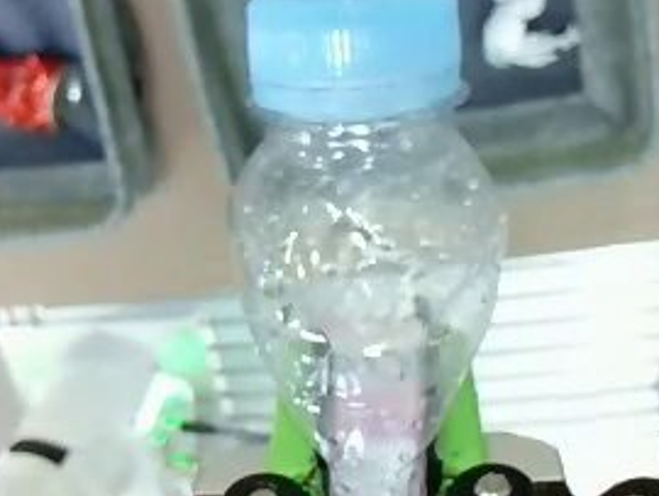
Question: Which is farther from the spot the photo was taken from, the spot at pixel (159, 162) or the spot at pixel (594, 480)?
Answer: The farther one is the spot at pixel (594, 480).

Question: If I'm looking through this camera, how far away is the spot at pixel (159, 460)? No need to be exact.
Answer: The camera is 35 inches from the spot at pixel (159, 460).

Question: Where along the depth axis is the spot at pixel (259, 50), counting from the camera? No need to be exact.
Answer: It's 5 inches away.

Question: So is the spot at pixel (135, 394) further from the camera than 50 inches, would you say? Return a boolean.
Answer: false

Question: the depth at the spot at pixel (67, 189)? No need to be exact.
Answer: About 27 inches.

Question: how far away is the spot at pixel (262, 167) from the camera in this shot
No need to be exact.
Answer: I'd estimate 5 inches.

